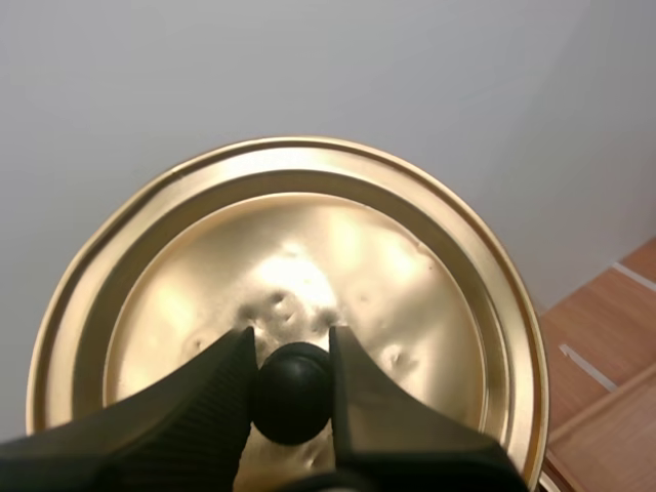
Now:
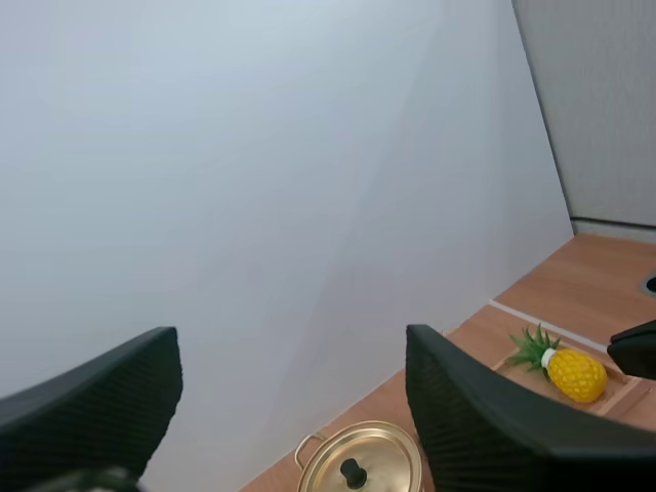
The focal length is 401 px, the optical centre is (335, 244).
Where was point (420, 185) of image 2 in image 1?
[587, 126]
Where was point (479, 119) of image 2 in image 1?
out of view
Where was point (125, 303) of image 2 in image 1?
hidden
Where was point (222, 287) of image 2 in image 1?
hidden
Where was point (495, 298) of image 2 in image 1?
[621, 260]
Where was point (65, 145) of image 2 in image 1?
[61, 90]
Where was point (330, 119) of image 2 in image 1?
[493, 25]
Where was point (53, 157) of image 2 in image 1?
[46, 114]
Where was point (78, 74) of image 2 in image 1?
out of view
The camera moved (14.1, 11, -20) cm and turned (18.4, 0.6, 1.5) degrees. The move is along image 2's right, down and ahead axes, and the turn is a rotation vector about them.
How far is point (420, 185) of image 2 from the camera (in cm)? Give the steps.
Match in image 1: (587, 126)
Lens distortion: small
With the camera's turn undone = (587, 126) rotated by (-18.4, -0.6, -1.5) degrees = (569, 252)
Shift in x = 569 - 420 = 149 px
Pixels from centre = 569 - 335 = 234 px
Depth = (focal length × move right - pixels from centre × move ahead) / shift = (401 × 14.1 - 234 × (-20)) / 149 = (5654.1 - (-4680)) / 149 = 10334.1 / 149 = 69.4 cm
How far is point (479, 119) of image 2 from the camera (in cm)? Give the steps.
Match in image 1: out of view, so can't triangulate
Depth by eye ≈ 70.6 cm
